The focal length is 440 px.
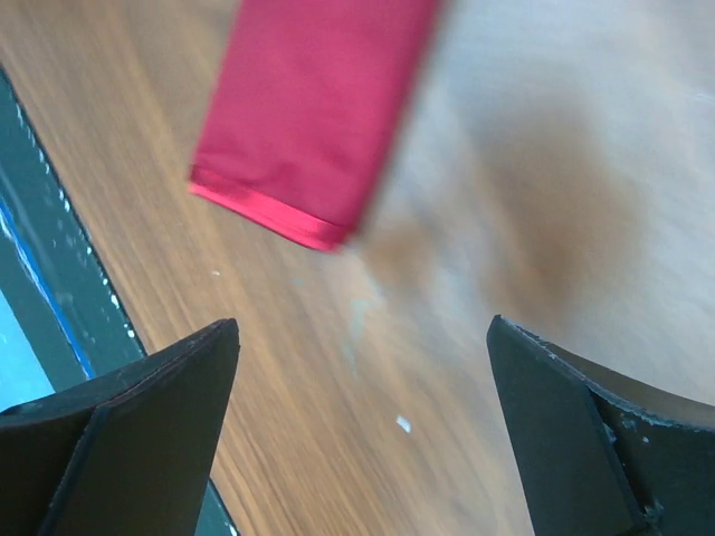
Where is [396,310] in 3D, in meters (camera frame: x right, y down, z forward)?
(0.014, 0.017, 0.209)

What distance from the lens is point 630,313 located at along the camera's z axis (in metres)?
0.169

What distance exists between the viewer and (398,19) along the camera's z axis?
16.8 cm

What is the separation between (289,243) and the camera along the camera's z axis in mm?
222

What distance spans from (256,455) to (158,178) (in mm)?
178

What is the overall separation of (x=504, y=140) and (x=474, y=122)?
1.4 centimetres

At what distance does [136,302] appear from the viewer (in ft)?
0.925

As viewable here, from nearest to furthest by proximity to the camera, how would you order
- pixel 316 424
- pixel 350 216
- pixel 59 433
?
1. pixel 59 433
2. pixel 350 216
3. pixel 316 424

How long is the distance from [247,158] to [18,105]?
0.634 feet

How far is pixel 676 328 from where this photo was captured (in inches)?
6.46

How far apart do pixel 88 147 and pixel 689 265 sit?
0.311 meters

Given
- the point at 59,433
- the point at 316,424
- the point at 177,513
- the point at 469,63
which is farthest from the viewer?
the point at 316,424

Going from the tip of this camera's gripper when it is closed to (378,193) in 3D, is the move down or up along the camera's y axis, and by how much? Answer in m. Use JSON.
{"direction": "up", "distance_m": 0.054}

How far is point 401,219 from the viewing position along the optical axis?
0.641 ft

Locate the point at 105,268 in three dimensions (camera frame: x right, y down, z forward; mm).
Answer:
(-171, -4, 285)

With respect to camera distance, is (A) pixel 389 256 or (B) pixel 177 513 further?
(A) pixel 389 256

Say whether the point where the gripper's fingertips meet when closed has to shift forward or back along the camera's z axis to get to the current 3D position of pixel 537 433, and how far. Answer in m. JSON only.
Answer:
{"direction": "back", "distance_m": 0.041}

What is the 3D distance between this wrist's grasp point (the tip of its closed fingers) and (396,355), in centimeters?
7.2

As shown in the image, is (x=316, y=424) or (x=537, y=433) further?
(x=316, y=424)

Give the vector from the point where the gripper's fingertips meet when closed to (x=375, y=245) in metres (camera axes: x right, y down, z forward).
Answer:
(0.006, -0.032, 0.054)

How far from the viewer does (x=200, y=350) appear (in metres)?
0.117

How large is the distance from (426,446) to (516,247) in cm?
11.3

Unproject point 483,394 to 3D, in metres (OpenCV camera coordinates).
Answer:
(0.054, 0.055, 0.203)

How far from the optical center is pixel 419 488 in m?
0.233

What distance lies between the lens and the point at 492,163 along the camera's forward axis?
0.570 ft

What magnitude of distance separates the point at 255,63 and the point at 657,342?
0.197m

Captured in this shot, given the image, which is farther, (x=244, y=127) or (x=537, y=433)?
(x=244, y=127)
